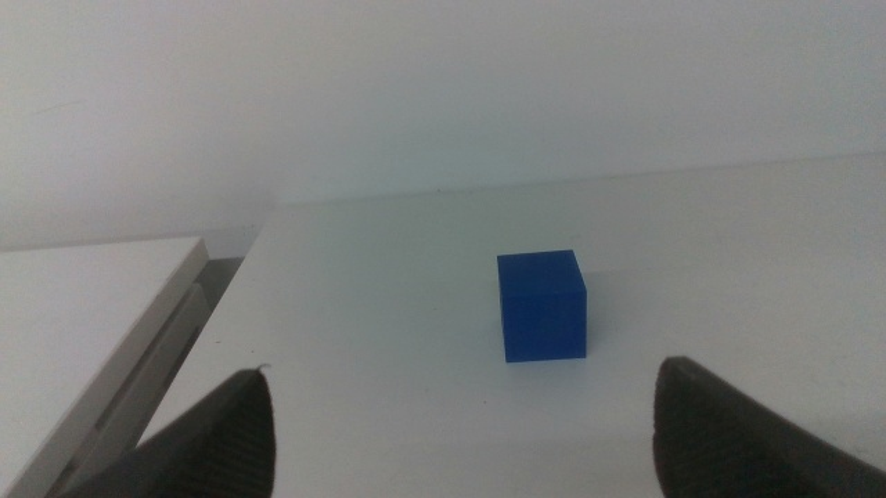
[request] Range to the white ledge? (Unit: cm)
[reply] 52.1 cm.
[request] how wide would u say the blue cube is
(Unit: cm)
[reply] 5.0 cm.
